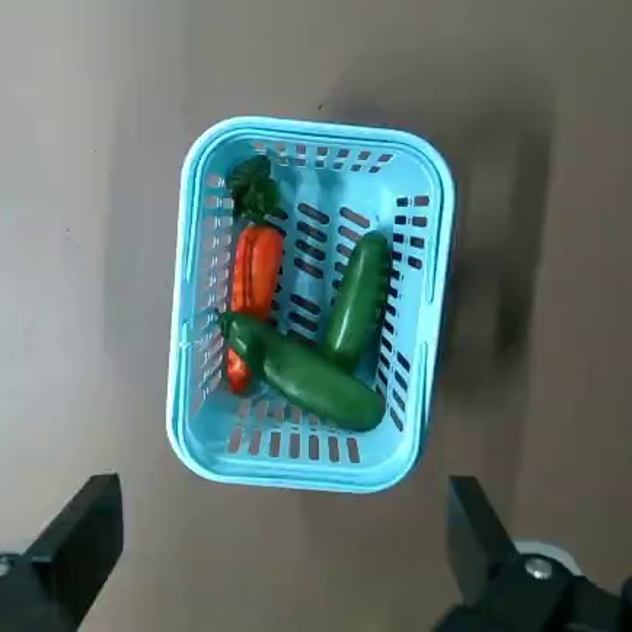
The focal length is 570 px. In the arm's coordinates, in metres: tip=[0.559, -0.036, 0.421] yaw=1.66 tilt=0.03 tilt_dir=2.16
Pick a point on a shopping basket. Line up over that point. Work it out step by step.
Shopping basket: pixel (302, 299)
Spot straight below the gripper: (303, 296)
Offset right in the image ≈ -0.001 m
Offset up in the image ≈ -0.002 m
Image right, in the arm's axes = (cos(yaw), sin(yaw)) = (cos(1.66), sin(1.66)) = (-0.089, 0.996)
Image up, in the arm's axes = (-sin(yaw), cos(yaw)) = (-0.996, -0.089)
Move = offset right × image right + offset up × image up = -0.001 × (-0.089, 0.996) + (-0.002) × (-0.996, -0.089) = (0.002, -0.001) m
New position = tip + move = (0.559, -0.036) + (0.002, -0.001) = (0.561, -0.037) m
Distance to move = √(0.002² + (-0.001)²) = 0.002 m
Lined up before moving (within 0.02 m)? 0.002 < 0.02, so yes
